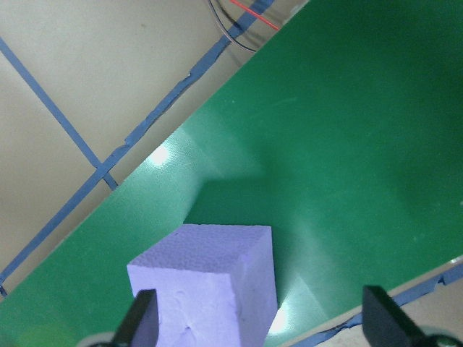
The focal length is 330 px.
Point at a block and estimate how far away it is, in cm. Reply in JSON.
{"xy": [211, 275], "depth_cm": 15.8}
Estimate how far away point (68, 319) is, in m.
0.28
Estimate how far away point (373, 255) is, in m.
0.18
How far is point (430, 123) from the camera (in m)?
0.16
